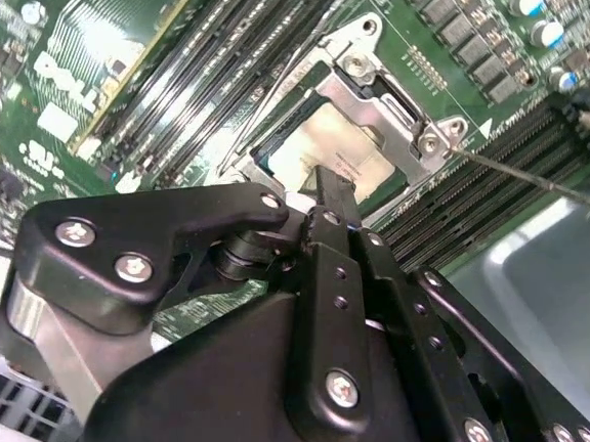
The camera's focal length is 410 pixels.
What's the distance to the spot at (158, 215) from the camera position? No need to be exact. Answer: approximately 9 cm
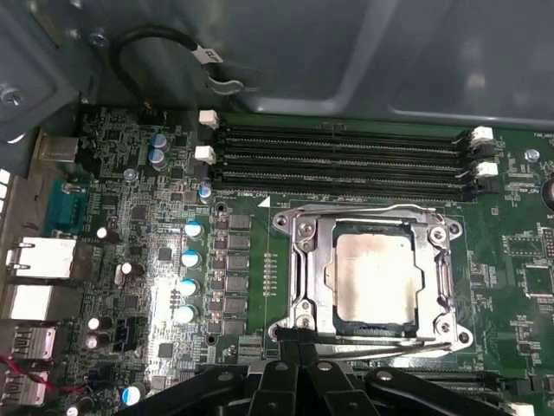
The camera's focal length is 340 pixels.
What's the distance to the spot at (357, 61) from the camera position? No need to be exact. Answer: approximately 16 cm
